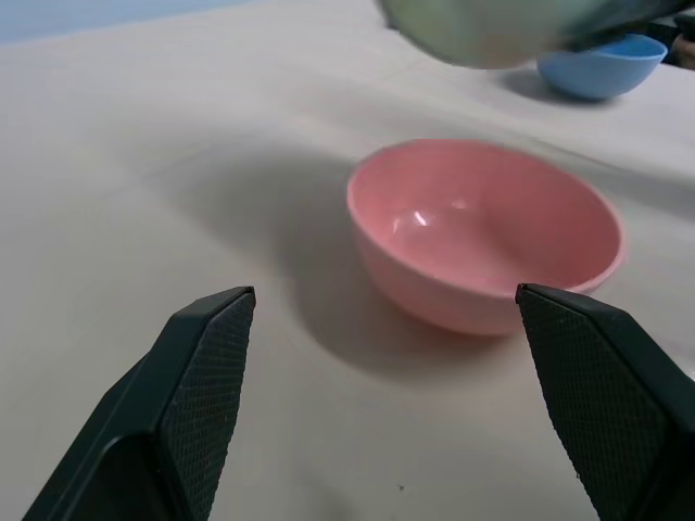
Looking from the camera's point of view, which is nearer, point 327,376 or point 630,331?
point 630,331

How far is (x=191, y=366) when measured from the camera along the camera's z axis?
0.065m

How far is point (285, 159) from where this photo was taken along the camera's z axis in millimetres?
337

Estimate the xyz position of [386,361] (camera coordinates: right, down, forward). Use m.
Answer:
(0.018, 0.046, 0.199)

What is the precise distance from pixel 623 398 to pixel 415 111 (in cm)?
39.4

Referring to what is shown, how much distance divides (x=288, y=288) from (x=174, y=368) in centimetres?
16.9

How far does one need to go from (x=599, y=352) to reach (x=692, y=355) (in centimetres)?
19.5

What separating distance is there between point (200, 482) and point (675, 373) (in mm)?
74

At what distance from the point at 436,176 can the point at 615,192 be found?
6.77 inches

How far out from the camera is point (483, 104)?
0.443m

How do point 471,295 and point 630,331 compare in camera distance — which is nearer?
point 630,331

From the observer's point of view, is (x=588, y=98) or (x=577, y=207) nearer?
(x=577, y=207)

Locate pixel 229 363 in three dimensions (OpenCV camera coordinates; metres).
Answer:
(-0.023, 0.020, 0.084)

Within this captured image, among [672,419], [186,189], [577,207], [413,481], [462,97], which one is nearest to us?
[672,419]

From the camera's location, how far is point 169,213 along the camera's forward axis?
280 mm

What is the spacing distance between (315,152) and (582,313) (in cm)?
29.5

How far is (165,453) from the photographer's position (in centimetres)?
5.7

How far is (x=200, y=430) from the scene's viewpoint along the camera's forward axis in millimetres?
68

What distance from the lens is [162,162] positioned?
12.84 inches

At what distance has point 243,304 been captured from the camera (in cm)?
9.6

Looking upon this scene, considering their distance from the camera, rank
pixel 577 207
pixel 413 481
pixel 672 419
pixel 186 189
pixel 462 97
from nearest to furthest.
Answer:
pixel 672 419, pixel 413 481, pixel 577 207, pixel 186 189, pixel 462 97

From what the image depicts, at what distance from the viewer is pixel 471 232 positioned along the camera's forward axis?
0.858 ft

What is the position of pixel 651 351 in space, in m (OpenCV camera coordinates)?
(0.048, 0.014, 0.066)
